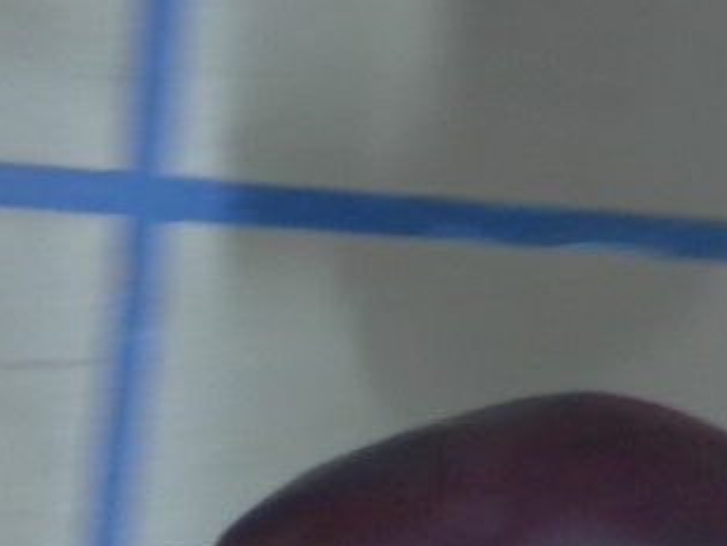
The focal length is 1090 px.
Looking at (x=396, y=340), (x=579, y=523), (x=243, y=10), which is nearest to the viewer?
(x=579, y=523)

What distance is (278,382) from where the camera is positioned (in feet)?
0.860

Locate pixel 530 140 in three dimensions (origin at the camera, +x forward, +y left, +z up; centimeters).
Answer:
(24.8, -3.8, 3.1)

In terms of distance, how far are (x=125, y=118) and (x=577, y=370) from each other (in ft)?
0.397

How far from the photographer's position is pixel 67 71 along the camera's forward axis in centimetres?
24.0

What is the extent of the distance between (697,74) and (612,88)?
20 millimetres

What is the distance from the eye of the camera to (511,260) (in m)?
0.256

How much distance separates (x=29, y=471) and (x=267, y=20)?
0.119m

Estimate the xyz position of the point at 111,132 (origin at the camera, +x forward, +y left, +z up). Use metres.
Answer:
(0.244, 0.055, 0.031)

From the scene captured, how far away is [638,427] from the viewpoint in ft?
0.476

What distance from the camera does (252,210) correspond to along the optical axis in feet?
0.821

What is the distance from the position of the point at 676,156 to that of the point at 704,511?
0.433 ft

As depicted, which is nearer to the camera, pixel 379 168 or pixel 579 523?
pixel 579 523

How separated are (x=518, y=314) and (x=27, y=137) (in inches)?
4.66

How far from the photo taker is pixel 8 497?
26.7 centimetres

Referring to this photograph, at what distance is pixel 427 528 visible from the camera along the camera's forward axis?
13.8 cm

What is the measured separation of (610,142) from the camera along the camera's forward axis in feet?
0.816

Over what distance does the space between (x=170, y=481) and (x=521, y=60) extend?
129mm

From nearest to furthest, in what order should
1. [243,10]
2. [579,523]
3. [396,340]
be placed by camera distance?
[579,523]
[243,10]
[396,340]

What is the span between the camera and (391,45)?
0.790ft

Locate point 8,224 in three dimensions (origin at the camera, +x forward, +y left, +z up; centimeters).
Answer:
(24.9, 7.8, 1.1)

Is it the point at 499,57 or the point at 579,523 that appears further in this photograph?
the point at 499,57
